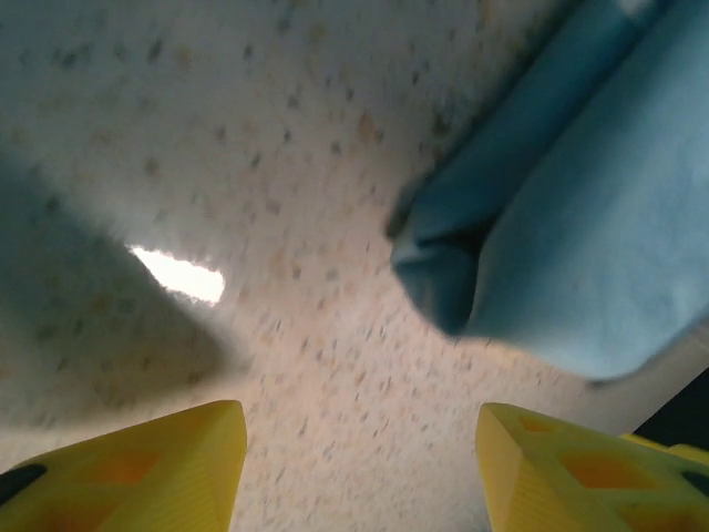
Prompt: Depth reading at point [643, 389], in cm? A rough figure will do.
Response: 40 cm.

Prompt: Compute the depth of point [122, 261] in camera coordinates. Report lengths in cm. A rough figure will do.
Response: 7 cm.

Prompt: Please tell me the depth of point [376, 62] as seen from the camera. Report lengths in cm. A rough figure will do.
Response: 7 cm.

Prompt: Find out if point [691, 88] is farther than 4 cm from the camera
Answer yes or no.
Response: Yes.

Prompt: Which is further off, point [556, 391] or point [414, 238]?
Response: Point [556, 391].

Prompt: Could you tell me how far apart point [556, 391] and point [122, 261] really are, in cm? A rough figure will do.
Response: 25 cm.

